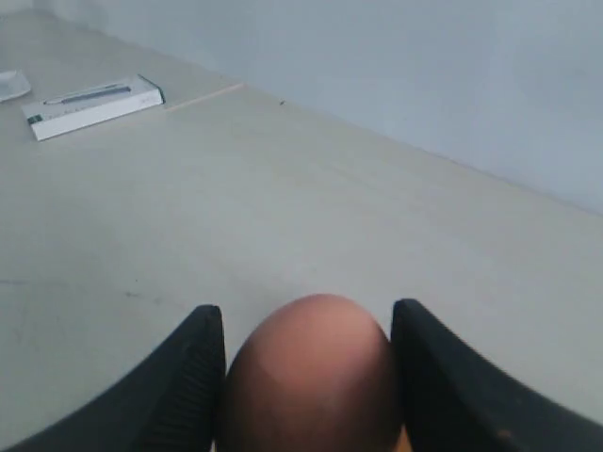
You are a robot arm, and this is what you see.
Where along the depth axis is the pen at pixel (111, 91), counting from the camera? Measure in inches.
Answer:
29.6
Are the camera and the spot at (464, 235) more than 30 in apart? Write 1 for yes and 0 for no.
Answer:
0
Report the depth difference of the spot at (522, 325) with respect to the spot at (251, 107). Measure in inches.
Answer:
-15.1
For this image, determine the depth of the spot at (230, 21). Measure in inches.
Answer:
29.2
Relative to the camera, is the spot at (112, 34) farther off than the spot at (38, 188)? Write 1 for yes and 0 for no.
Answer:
1
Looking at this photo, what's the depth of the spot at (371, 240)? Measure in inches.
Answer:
16.3
